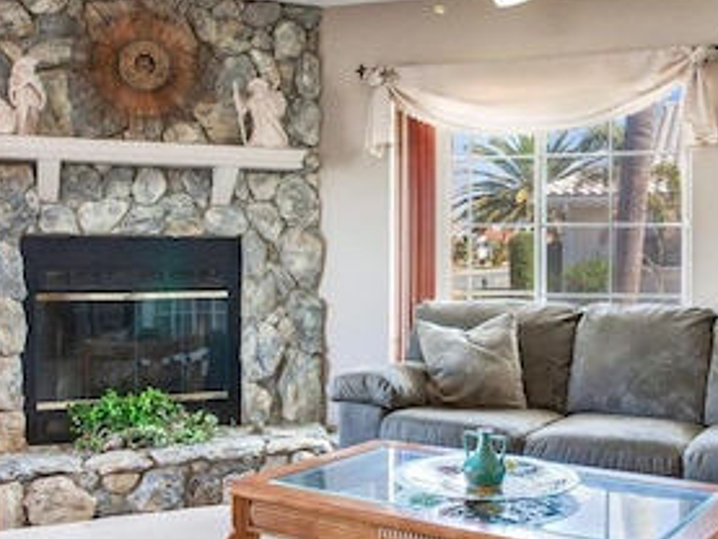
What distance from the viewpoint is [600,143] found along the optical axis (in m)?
4.47

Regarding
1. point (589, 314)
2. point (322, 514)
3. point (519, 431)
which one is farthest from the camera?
point (589, 314)

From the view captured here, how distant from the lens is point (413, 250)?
471 cm

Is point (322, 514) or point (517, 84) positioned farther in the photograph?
point (517, 84)

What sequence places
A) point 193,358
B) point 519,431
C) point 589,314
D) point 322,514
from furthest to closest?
1. point 193,358
2. point 589,314
3. point 519,431
4. point 322,514

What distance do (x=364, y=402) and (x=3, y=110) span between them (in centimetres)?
212

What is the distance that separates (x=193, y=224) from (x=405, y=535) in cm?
276

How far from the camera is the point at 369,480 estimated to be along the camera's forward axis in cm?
262

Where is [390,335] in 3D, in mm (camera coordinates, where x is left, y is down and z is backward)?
(-167, 339, -4753)

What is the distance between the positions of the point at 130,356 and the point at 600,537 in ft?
10.1

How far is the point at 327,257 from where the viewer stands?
4.87 m

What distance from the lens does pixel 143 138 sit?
4550 millimetres

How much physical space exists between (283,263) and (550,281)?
4.48ft

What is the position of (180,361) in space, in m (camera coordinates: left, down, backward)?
(0.88, 0.46, -4.71)

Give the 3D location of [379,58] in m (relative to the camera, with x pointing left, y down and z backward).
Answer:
(-0.11, -1.08, -4.77)

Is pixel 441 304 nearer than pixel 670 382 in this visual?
No

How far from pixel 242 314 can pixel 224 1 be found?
5.17ft

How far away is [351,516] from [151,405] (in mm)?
2341

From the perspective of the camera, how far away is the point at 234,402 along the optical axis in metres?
4.76

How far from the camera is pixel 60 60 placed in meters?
4.45

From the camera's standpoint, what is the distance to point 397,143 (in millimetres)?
4726

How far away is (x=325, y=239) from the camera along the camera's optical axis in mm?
4872
